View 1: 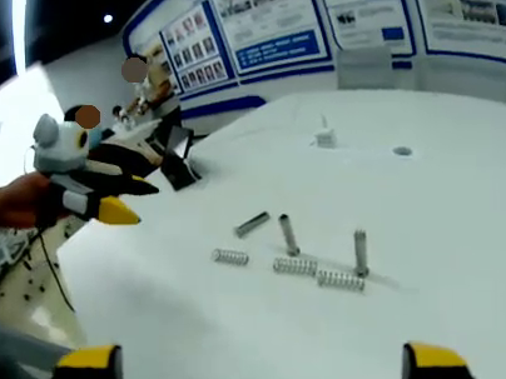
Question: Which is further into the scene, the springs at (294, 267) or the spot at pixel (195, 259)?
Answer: Probably the spot at pixel (195, 259).

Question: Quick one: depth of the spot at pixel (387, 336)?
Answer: It's roughly 0.186 metres from the lens.

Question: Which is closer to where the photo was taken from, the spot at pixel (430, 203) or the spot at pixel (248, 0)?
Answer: Pretty sure it's the spot at pixel (430, 203).

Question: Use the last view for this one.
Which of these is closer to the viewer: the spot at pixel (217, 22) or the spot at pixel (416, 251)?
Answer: The spot at pixel (416, 251), I think.

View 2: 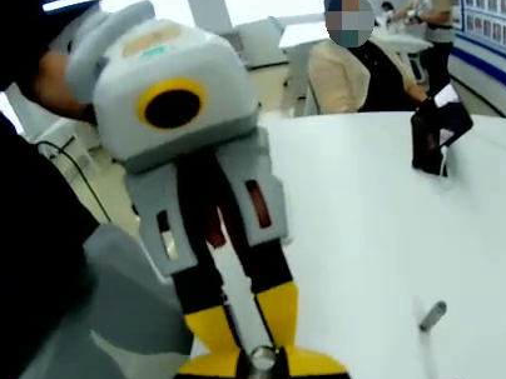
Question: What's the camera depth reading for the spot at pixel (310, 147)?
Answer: It's about 0.535 metres away.

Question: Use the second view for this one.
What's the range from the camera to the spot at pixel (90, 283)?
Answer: 0.236 metres or so.

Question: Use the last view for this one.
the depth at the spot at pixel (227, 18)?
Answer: Estimated at 3.584 metres.

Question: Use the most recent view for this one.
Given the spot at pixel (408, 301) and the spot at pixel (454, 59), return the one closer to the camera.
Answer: The spot at pixel (408, 301) is closer.

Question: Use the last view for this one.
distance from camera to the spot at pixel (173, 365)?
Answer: Somewhere near 0.261 metres.

